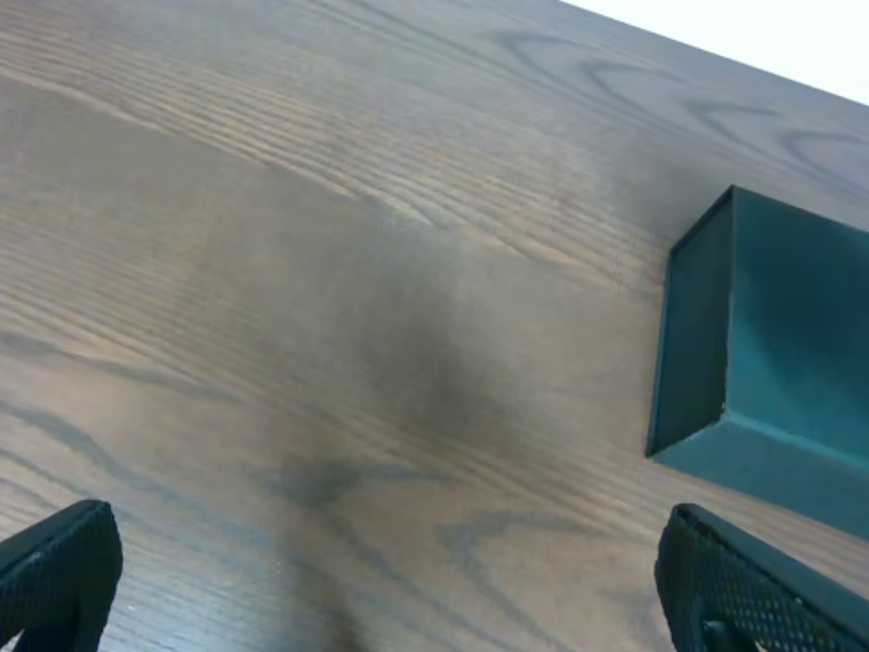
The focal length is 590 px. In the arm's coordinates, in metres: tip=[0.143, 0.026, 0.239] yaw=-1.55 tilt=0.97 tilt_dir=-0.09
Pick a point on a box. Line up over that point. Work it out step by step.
Box: pixel (808, 381)
Going straight down, the gripper lands at: (308, 613)
Error right in the picture ≈ 0.266 m
Error up in the picture ≈ 0.115 m
Picture right, in the arm's axes = (cos(yaw), sin(yaw)) = (cos(-1.55), sin(-1.55)) = (0.021, -1.000)
Picture up, in the arm's axes = (-sin(yaw), cos(yaw)) = (1.000, 0.021)
Move = error right × picture right + error up × picture up = 0.266 × (0.021, -1.000) + 0.115 × (1.000, 0.021) = (0.121, -0.264) m
New position = tip + move = (0.143, 0.026) + (0.121, -0.264) = (0.264, -0.238) m
Length of the move = √(0.121² + (-0.264)²) = 0.290 m
Lined up already (within 0.02 m)? 0.290 ≥ 0.02, so no
